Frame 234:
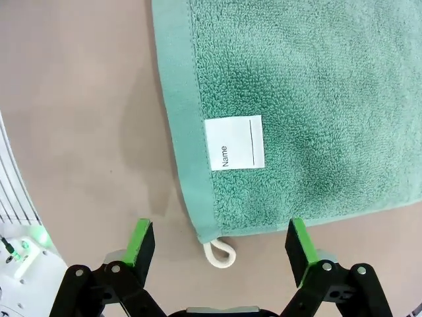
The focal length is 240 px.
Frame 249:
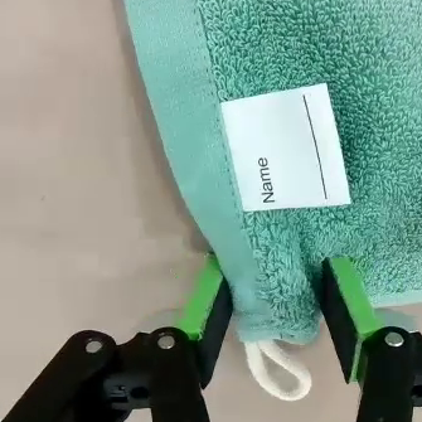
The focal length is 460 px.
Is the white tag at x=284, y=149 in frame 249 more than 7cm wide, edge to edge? no
